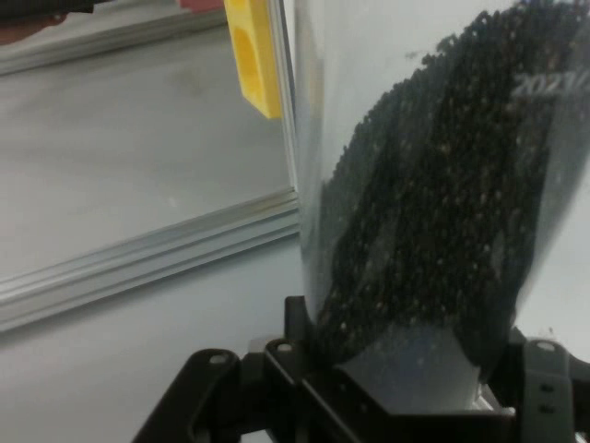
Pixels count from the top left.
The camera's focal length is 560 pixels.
In the depth comparison of pixel x=41, y=61 and pixel x=42, y=246, the closer one is pixel x=42, y=246.
A straight line from pixel x=63, y=205 to pixel x=146, y=151 would be two hundred forty-seven millimetres long.
Pixel x=55, y=199 has a depth from the camera of one thousand one hundred forty-three millimetres.
